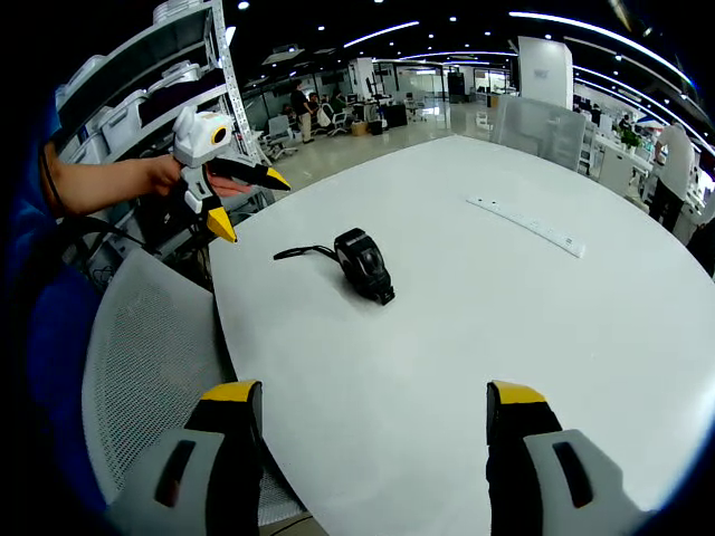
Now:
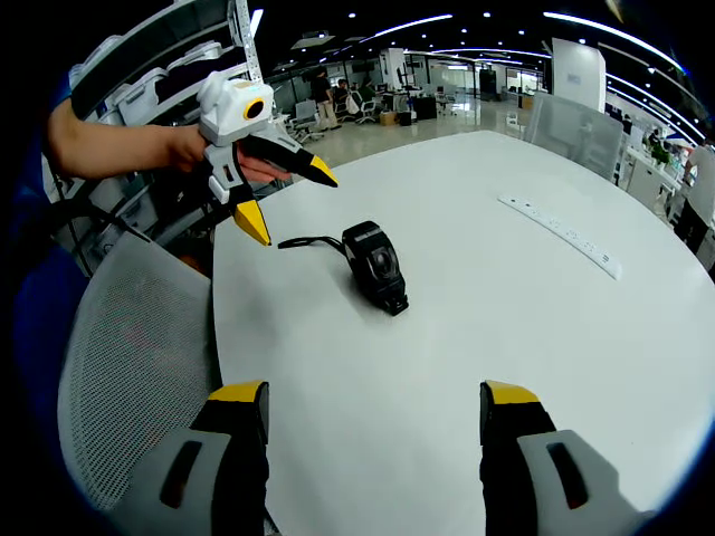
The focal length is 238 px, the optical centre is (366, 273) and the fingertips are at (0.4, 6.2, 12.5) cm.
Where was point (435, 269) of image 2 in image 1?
[414, 265]
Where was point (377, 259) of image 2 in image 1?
[366, 258]
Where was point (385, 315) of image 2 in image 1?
[376, 305]
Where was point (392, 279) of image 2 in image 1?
[380, 274]
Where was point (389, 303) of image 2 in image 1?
[378, 295]
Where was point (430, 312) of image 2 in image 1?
[416, 304]
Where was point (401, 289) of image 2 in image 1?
[387, 282]
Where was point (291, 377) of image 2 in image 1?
[297, 375]
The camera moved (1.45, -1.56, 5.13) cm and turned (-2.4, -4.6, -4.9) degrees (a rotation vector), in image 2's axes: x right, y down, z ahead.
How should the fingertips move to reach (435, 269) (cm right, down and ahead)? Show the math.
In image 1: (414, 265)
Lens distortion: small
With the camera's turn undone = (414, 265) rotated by (2.4, 4.6, 4.9) degrees = (435, 260)
Disparity in y = 260 − 269 = -9 px, too small to triangulate
Estimated depth ≈ 31.6 cm
Right of the camera ≈ 9.3 cm
Down from the camera ≈ -0.6 cm
From the fingertips = (right, down, depth) − fingertips = (9.3, -0.6, 31.6) − (0.4, 6.2, 12.5) = (8.9, -6.8, 19.1) cm
Would closing now pinch that exact spot? no
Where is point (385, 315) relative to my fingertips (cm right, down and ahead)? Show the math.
In image 1: (376, 305)
Lens distortion: small
With the camera's turn undone = (376, 305) rotated by (2.4, 4.6, 4.9) degrees = (393, 297)
Disparity in y = 297 − 315 = -18 px
Pixels from centre = 297 − 273 = 24 px
Depth = (focal length × move down − pixels from centre × move ahead) / disparity = (238 × (-1.56) − 24 × 5.13) / (-18) = (-371.28 − 123.12) / (-18) = -494.4 / (-18) = 27.5 cm
Right of the camera = (x − centre x) × depth / focal length = (385 − 366) × 27.5 / 238 = 2.2 cm
Down from the camera = (y − centre y) × depth / focal length = (315 − 273) × 27.5 / 238 = 4.9 cm
From the fingertips = (right, down, depth) − fingertips = (2.2, 4.9, 27.5) − (0.4, 6.2, 12.5) = (1.8, -1.3, 15.0) cm
Would closing now pinch that exact spot? no
